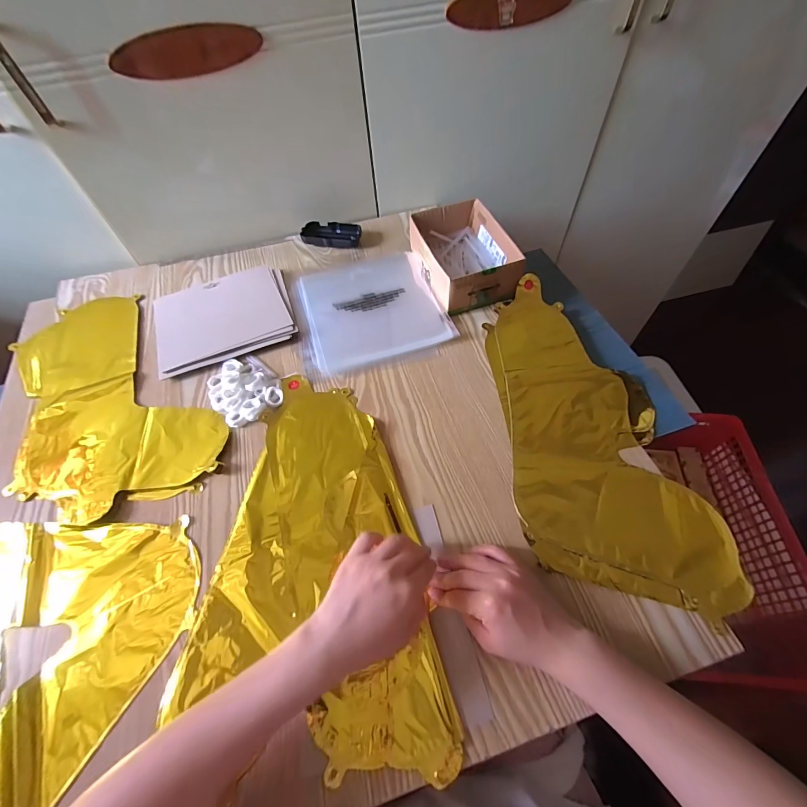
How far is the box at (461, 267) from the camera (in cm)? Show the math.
Endpoints: (454, 203), (483, 306)
Actual size ≈ 17.2 cm
Apparent size = √((483 - 454)² + (306 - 203)²) = 107 px
Focal length ≈ 370 px
Distance from the camera = focal length × actual size / apparent size = 370 × 17.2 / 107 = 59.5 cm
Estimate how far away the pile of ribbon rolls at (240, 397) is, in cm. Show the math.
Endpoints: (228, 359), (276, 408)
Actual size ≈ 9.2 cm
Apparent size = √((276 - 228)² + (408 - 359)²) = 69 px
Distance from the camera = focal length × actual size / apparent size = 370 × 9.2 / 69 = 49.3 cm
